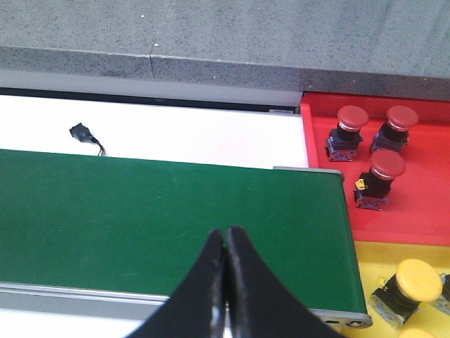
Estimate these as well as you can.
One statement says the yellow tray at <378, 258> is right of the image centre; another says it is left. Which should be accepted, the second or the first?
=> The first
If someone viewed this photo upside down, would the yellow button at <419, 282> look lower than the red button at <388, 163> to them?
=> No
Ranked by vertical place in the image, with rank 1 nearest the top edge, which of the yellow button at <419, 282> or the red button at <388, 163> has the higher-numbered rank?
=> The yellow button
